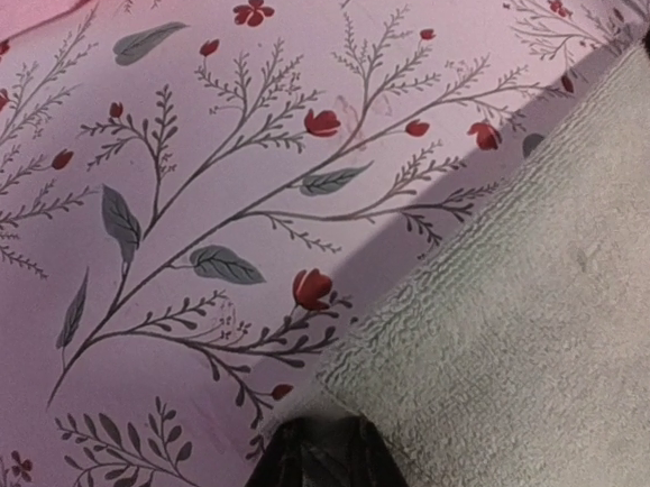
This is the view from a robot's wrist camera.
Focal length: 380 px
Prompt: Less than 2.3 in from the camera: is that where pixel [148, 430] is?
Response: No.

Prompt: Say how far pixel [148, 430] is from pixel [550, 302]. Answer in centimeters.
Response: 12.8 cm.

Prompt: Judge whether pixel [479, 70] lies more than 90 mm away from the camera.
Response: Yes.

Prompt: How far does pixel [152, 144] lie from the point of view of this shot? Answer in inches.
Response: 4.6 in.

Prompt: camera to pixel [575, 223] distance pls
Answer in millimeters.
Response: 108 mm.

